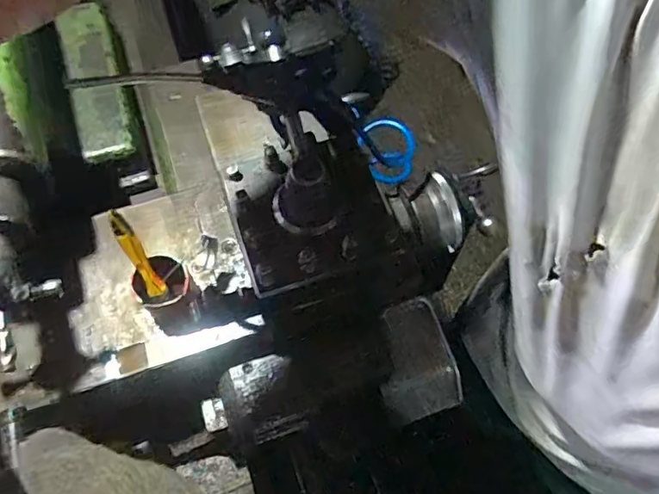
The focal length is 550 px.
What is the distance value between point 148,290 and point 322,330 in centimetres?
21.7

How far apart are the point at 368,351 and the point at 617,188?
445mm

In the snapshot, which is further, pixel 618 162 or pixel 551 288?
pixel 551 288

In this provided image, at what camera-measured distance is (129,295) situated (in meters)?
0.633

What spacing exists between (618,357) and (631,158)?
0.520ft

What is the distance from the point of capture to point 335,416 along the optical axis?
671 mm

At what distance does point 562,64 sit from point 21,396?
23.60 inches

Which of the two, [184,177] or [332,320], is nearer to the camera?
[332,320]

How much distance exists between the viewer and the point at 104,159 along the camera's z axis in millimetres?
756

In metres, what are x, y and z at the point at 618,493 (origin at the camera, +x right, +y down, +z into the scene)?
(0.328, 0.280, 0.620)

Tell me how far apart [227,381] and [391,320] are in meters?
0.218

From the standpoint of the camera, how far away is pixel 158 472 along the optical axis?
203mm

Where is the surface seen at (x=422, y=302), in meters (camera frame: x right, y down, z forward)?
(0.121, 0.072, 0.712)

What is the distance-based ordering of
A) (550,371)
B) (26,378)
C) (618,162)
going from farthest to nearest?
(26,378) > (550,371) > (618,162)

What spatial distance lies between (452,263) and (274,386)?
0.281 metres

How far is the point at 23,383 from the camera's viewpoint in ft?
1.941

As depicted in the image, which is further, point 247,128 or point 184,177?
point 184,177

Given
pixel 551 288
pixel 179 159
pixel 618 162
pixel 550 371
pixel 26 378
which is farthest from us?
pixel 179 159

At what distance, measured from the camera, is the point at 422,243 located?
0.707 m

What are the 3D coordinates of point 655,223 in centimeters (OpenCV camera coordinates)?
(16.2, -1.2, 27.1)

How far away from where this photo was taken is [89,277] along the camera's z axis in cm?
63.8

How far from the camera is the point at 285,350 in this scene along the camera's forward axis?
0.669m

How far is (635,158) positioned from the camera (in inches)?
10.59
